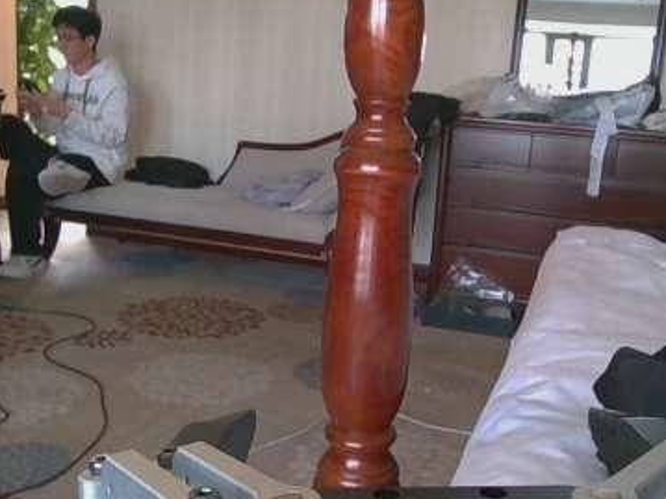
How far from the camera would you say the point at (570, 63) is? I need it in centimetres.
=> 342 cm
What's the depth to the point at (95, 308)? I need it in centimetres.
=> 298 cm
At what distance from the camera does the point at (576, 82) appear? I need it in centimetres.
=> 343 cm
